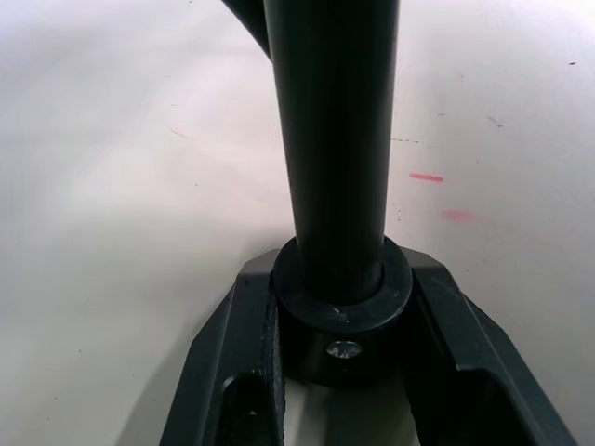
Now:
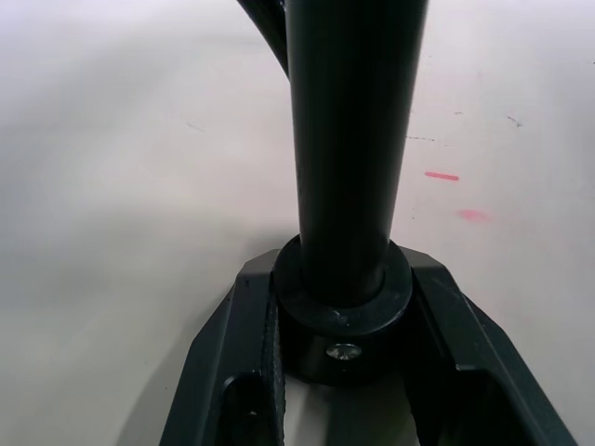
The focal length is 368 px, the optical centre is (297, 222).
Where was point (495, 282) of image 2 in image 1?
[488, 275]
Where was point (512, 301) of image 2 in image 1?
[506, 292]
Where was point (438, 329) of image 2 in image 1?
on the gripper
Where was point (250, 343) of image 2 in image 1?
on the gripper
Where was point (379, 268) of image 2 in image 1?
on the gripper
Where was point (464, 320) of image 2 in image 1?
on the gripper
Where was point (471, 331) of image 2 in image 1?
on the gripper
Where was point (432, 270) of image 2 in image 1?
on the gripper
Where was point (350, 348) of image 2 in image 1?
on the gripper
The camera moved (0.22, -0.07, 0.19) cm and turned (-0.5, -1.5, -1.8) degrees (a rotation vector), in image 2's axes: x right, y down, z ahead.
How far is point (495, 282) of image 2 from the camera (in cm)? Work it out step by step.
Same point in image 1: (488, 275)
Lens distortion: small
With the camera's turn undone = (488, 275) rotated by (0.5, 1.5, 1.8) degrees = (498, 279)
Shift in x = 498 - 495 = 3 px, too small to triangulate
Depth ≈ 10.7 cm
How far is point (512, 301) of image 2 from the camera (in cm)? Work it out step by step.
Same point in image 1: (506, 292)
Lens distortion: small
With the camera's turn undone = (506, 292) rotated by (0.5, 1.5, 1.8) degrees = (516, 296)
Shift in y = 296 - 301 = -5 px, too small to triangulate
Depth ≈ 10.2 cm
